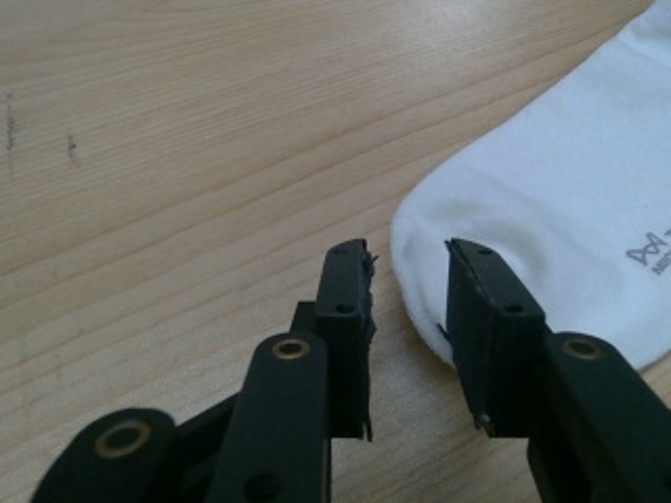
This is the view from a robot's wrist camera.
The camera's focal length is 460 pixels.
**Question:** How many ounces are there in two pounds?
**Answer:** There are 32 ounces in two pounds.

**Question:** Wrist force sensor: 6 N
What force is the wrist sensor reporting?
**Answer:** 6 N

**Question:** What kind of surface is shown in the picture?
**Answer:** A light wood-grain surface

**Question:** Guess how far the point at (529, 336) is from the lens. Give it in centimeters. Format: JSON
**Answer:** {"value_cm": 6.9}

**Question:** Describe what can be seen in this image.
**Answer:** A black two-fingered gripper is over a light wood-grain surface, next to a white piece of fabric that looks like a sock with a small grey printed logo.

